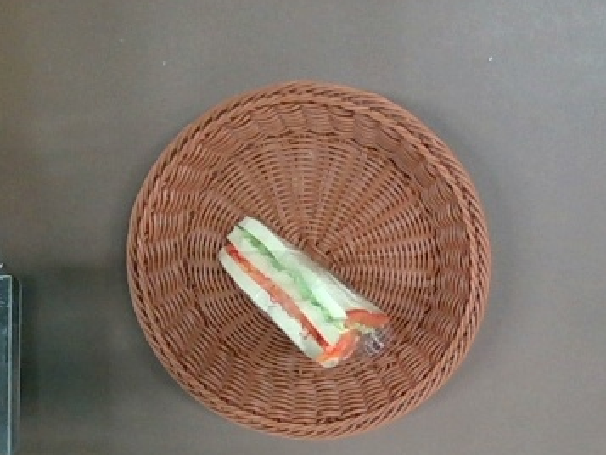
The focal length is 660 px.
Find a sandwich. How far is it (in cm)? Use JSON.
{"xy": [303, 291], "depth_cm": 49.3}
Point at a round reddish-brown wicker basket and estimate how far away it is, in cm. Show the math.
Pixel: (184, 362)
Endpoints: (126, 261), (489, 261)
Span in pixels = 489 − 126 = 363 px
Actual span ≈ 29.2 cm
Depth = focal length × actual span / span in pixels = 660 × 29.2 / 363 = 53.1 cm
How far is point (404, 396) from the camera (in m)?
0.559
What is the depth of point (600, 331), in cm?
59.7
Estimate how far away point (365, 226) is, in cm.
55.6
